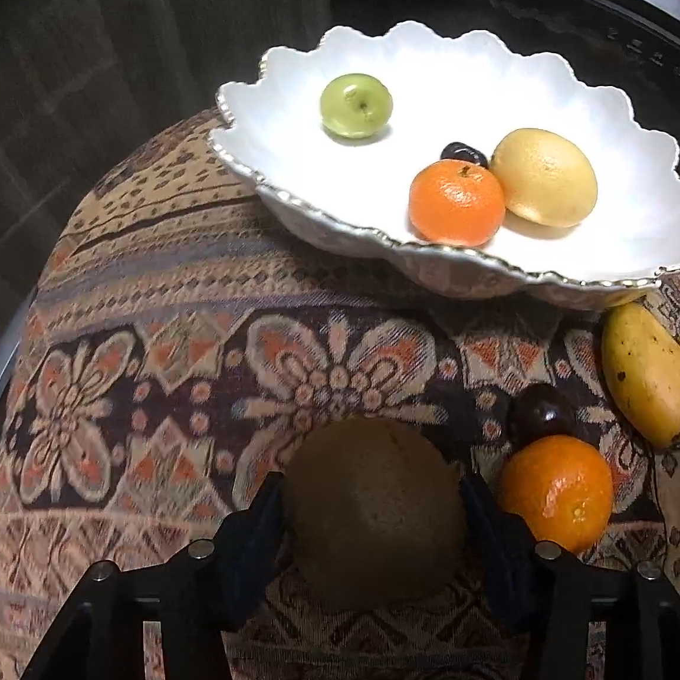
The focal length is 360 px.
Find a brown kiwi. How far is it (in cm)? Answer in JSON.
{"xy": [375, 512], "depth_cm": 8.6}
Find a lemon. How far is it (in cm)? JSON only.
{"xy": [545, 177], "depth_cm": 13.4}
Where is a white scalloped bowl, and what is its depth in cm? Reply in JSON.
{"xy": [644, 247], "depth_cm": 14.0}
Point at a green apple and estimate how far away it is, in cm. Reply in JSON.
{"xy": [356, 107], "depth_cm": 17.1}
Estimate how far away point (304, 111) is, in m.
0.178
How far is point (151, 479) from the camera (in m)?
0.132
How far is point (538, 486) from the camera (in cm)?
10.4
